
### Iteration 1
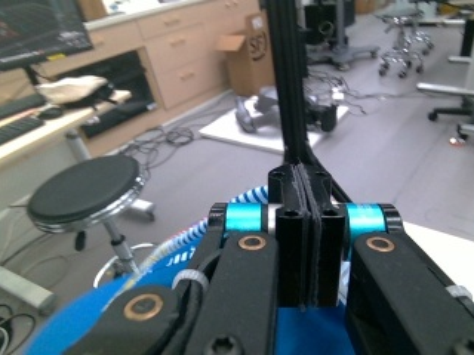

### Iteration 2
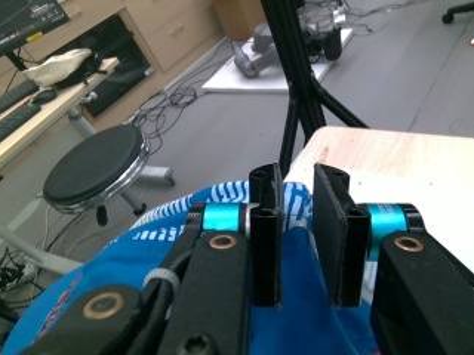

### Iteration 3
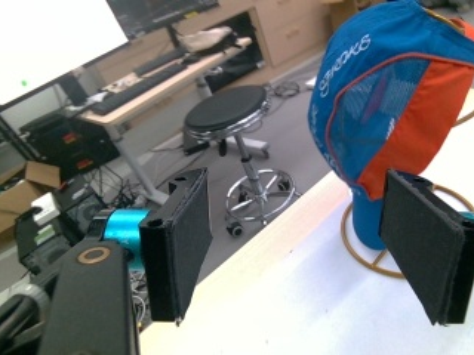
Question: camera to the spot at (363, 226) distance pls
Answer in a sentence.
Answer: The estimated depth of the spot at (363, 226) from the camera is 0.35 m.

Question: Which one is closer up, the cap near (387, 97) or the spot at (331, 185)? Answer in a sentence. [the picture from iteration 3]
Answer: Of the spot at (331, 185) and the cap near (387, 97), the one nearer the lens is the cap near (387, 97).

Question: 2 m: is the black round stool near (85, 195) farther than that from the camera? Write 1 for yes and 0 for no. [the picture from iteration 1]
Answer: 0

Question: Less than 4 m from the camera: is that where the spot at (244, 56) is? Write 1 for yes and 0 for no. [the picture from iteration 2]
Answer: 1

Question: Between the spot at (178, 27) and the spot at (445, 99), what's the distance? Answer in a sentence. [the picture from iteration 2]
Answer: The segment joining the spot at (178, 27) and the spot at (445, 99) has a length of 2.07 m.

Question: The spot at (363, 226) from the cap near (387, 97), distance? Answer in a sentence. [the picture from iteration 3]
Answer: The estimated distance from the cap near (387, 97) to the spot at (363, 226) is 0.17 m.

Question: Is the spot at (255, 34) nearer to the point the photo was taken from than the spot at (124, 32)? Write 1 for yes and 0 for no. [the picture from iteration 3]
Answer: 0

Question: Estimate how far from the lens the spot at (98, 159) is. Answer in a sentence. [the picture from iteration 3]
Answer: Looking through the camera, the spot at (98, 159) is about 2.58 m away.

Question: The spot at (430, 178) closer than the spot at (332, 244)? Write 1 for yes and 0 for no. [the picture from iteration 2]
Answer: 0

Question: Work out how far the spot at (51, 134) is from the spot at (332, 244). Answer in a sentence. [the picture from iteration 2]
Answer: The segment joining the spot at (51, 134) and the spot at (332, 244) has a length of 1.75 m.

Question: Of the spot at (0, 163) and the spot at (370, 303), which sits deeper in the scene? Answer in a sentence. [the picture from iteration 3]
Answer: Depth comparison of the spot at (0, 163) and the spot at (370, 303): the farther is the spot at (0, 163).

